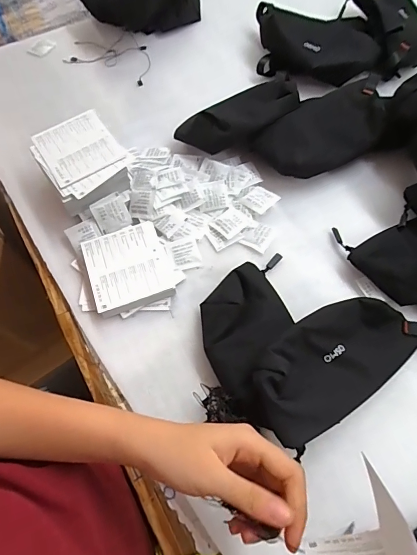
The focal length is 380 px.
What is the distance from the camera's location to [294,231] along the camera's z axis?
496 millimetres

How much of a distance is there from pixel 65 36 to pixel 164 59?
0.209 meters

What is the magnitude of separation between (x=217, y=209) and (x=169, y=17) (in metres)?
0.449

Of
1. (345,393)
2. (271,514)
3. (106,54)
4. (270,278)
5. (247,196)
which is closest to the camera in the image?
(271,514)

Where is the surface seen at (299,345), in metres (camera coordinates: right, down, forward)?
(0.090, 0.067, 0.380)

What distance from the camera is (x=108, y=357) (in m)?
0.434

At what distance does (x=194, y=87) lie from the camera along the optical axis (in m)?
0.608

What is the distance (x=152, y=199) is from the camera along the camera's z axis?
1.636 feet

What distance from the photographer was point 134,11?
712mm

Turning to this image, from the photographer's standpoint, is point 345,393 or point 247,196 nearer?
point 345,393

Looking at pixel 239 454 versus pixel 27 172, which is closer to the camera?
pixel 239 454

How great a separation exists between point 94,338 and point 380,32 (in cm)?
62.2

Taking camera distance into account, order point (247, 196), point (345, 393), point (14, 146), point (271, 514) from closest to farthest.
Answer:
1. point (271, 514)
2. point (345, 393)
3. point (247, 196)
4. point (14, 146)

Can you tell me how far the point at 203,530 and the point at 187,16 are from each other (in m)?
0.818

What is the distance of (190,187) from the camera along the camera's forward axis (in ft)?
1.700

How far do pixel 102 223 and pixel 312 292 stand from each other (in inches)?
10.92

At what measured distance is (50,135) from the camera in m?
0.514

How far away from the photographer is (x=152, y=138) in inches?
22.57

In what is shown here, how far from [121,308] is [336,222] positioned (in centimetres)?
29.2

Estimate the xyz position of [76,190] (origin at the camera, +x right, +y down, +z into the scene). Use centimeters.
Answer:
(-16.2, -10.6, 47.0)

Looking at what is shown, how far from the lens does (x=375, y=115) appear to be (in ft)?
1.659

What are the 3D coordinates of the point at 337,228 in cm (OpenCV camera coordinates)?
(16.5, -6.3, 49.4)

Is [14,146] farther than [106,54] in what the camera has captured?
No
